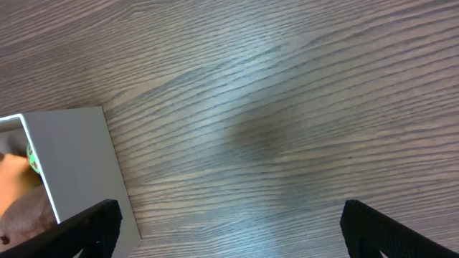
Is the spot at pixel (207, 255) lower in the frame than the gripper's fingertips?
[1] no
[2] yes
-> 2
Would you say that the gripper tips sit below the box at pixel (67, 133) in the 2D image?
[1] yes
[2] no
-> 1
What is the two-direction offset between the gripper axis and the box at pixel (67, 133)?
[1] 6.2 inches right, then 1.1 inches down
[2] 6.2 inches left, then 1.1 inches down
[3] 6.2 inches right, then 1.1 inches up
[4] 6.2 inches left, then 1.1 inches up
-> 2
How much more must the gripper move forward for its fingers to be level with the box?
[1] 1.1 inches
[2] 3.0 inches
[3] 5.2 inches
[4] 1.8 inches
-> 3
